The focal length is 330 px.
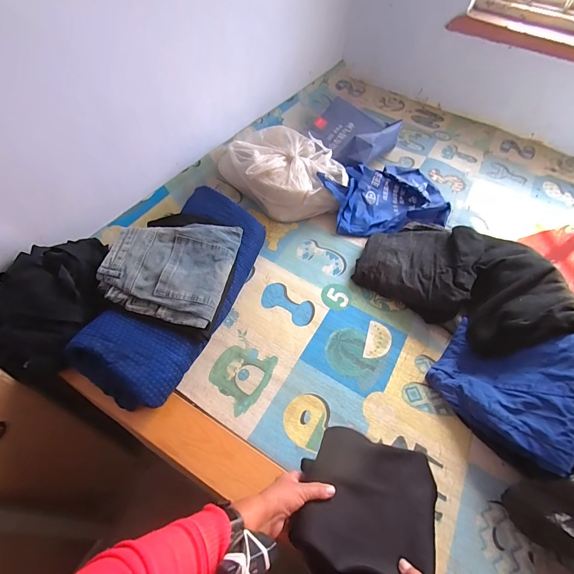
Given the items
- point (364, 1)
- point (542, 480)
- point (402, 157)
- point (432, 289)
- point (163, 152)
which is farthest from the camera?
point (364, 1)

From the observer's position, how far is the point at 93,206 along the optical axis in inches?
31.75

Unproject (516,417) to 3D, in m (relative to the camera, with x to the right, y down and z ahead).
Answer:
(0.434, 0.247, 0.629)

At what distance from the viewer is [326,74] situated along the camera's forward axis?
158.2cm

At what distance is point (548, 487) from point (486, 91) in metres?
1.52

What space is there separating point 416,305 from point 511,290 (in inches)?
8.14

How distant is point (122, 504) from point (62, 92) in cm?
140.6

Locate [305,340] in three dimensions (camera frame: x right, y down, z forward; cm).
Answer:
(4.3, 12.9, 79.8)

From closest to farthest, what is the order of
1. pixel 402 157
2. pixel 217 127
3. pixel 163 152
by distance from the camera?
pixel 163 152
pixel 217 127
pixel 402 157

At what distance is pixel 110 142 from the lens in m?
0.77

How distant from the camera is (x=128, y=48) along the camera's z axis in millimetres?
715

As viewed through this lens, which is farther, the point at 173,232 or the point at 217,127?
the point at 217,127

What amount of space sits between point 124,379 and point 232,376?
0.717ft

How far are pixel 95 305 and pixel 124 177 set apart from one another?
0.36 metres

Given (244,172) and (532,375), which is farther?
(244,172)

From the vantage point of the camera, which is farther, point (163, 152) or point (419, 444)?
point (163, 152)

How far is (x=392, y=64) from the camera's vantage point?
1584 mm

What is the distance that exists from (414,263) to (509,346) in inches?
11.25

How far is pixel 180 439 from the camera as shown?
0.62 m

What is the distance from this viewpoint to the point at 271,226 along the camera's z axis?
3.345ft

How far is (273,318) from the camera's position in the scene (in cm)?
82.7

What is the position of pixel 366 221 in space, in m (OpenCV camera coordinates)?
(0.251, -0.205, 1.044)

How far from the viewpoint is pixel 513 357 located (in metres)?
0.71
